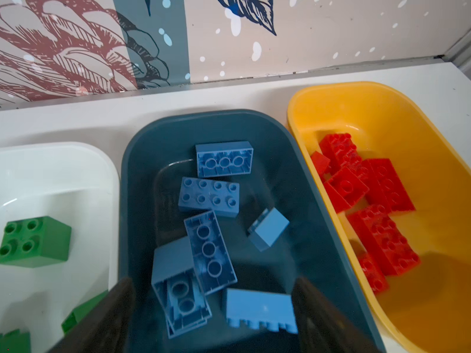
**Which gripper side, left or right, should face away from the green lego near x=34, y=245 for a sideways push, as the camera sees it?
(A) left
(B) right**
B

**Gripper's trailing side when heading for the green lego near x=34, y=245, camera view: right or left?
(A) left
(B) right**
B

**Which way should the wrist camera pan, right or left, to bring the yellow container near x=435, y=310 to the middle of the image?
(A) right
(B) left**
A

